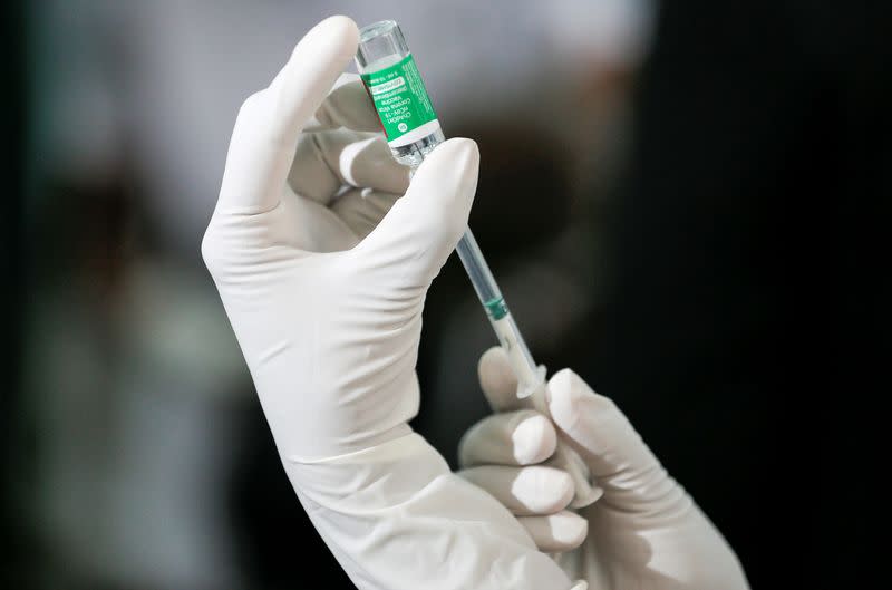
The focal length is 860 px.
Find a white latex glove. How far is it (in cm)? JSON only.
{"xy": [624, 475], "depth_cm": 30.9}
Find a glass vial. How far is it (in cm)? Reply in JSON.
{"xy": [397, 93], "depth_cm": 24.2}
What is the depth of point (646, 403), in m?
0.397
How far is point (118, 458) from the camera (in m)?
0.343
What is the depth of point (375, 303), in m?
0.249
